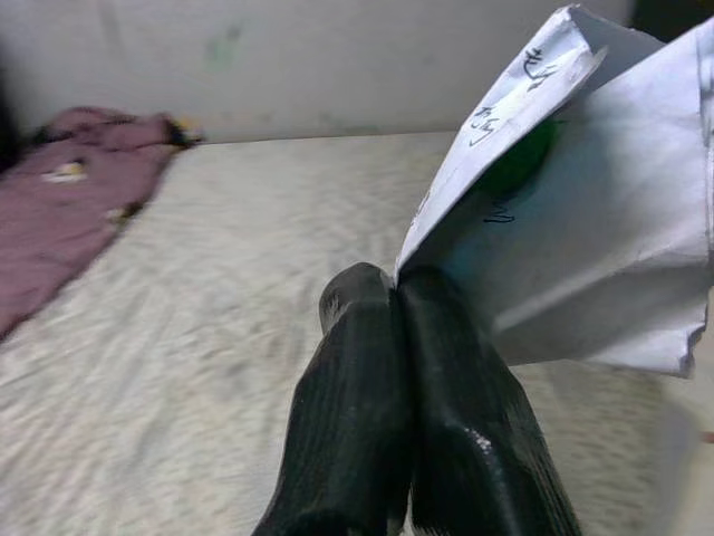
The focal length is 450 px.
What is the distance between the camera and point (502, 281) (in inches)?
3.52

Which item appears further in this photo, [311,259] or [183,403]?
[311,259]

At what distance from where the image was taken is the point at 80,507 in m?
0.483

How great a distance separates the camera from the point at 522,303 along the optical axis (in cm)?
8.8

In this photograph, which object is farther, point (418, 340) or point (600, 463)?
point (600, 463)

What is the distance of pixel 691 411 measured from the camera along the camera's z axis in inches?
16.99

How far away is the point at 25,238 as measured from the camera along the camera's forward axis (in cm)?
94.1

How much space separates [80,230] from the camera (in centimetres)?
95.4

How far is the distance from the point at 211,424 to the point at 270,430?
76 mm

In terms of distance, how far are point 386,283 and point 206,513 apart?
48.5 centimetres

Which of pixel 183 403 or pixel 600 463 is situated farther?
pixel 183 403

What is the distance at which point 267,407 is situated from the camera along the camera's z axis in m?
0.572

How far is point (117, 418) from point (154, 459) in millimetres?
93

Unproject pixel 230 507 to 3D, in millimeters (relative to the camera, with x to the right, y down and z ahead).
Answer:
(-130, 250, 469)

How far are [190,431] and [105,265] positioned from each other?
19.00 inches

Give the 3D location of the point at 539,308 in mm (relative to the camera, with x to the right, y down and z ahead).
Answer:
(35, 8, 87)

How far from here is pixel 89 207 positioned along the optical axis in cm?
102.8

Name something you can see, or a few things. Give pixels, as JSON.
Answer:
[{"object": "crumpled white paper", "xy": [580, 211]}]
